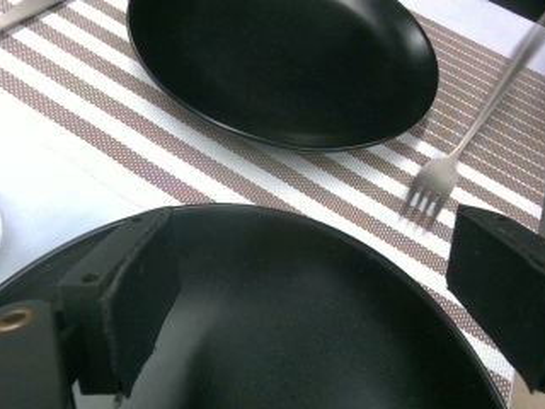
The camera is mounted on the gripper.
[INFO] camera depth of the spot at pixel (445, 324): 15.0 cm
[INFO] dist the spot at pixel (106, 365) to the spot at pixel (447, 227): 20.9 cm
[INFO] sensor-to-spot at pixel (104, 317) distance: 6.1 cm
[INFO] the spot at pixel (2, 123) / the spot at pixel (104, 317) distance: 19.5 cm
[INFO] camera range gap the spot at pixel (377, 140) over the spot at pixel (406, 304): 5.3 cm
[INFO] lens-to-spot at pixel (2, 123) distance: 20.2 cm
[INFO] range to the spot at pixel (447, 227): 22.3 cm
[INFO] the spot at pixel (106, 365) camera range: 6.3 cm
